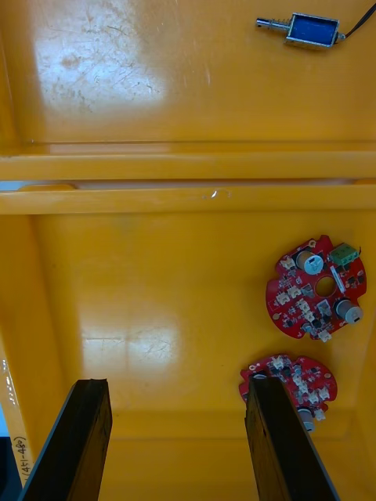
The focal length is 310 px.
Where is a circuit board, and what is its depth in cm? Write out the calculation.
Pixel: (294, 301)
Endpoints: (293, 336), (335, 247)
Apparent size = √((335 − 293)² + (336 − 247)²) = 98 px
Physical size ≈ 8.7 cm
Depth = focal length × physical size / apparent size = 310 × 8.7 / 98 = 27.5 cm
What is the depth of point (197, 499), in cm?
29.5
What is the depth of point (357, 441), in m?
0.314
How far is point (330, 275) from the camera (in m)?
0.261
